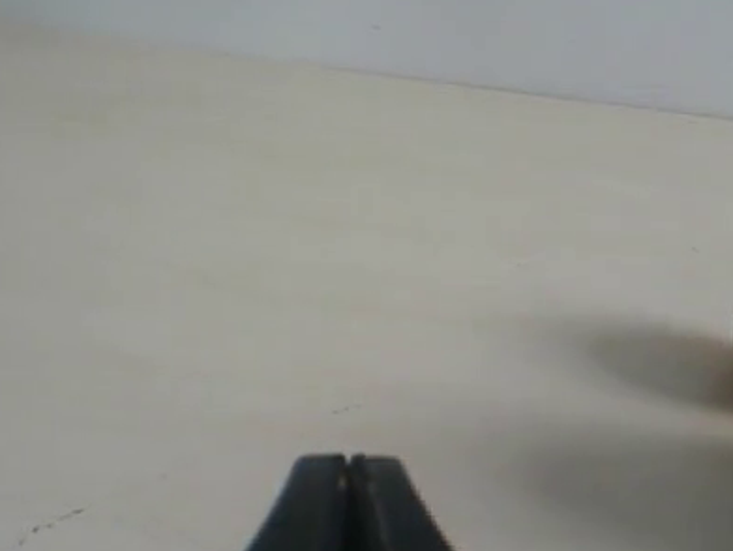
How far is the spot at pixel (242, 454) from me, looking through this camera? Answer in metres.
~0.356 m.
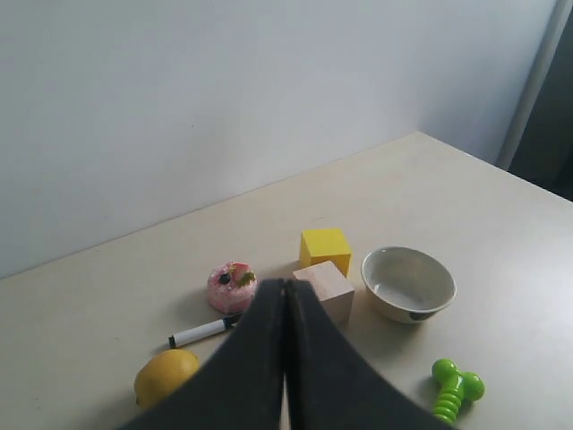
How far is the spot at pixel (333, 72) from me, looking through this camera? Answer in metres.
~0.830 m.
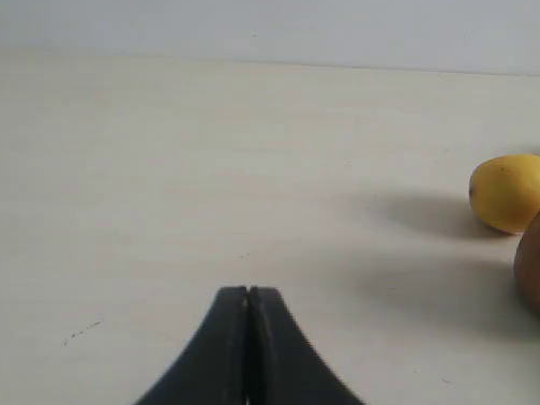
How far is the spot at pixel (297, 34) from me, looking through this camera? Answer in metres.
~0.640 m.
